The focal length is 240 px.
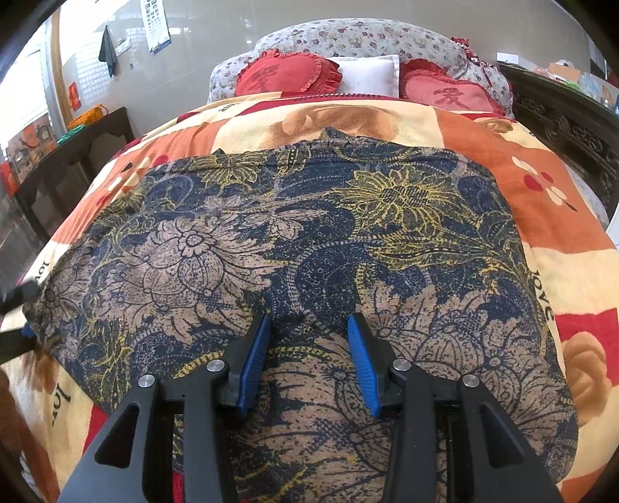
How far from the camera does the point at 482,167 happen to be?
17.8cm

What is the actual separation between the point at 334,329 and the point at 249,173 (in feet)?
0.60

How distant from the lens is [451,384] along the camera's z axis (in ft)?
0.21

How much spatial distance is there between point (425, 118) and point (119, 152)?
0.67 meters

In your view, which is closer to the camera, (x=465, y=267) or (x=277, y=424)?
(x=277, y=424)

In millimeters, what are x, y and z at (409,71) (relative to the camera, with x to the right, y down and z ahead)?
(361, -687, 608)

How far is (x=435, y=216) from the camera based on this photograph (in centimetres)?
15.0

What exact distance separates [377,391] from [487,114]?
1.972ft

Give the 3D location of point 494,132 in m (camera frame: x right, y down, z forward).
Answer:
(0.298, -0.206, 0.257)

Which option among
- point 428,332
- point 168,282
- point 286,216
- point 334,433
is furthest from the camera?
point 286,216

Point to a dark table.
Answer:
[77, 155]

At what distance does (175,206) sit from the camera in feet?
0.71

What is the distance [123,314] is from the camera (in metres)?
0.11

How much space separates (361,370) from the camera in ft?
0.28

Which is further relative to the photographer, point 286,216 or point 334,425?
point 286,216

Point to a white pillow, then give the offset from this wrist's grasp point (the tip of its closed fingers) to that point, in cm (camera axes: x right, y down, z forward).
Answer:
(371, 74), offset (20.1, -64.5, 45.6)

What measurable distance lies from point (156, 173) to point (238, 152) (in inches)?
4.84

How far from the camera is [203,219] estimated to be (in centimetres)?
18.5

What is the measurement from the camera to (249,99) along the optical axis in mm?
453
